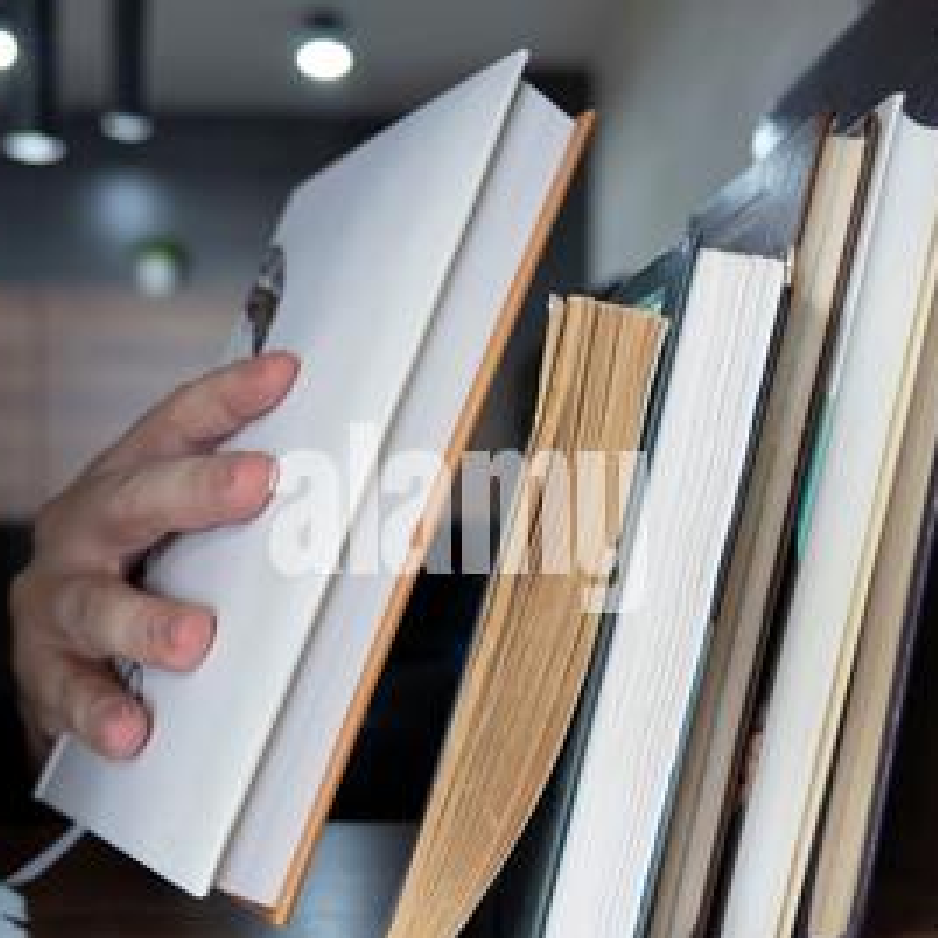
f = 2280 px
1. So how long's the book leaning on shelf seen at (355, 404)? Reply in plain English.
close to 21.3cm
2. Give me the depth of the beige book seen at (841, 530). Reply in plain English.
Somewhere near 55.6cm.
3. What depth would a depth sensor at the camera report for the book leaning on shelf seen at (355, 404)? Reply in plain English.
Depth: 54.1cm.
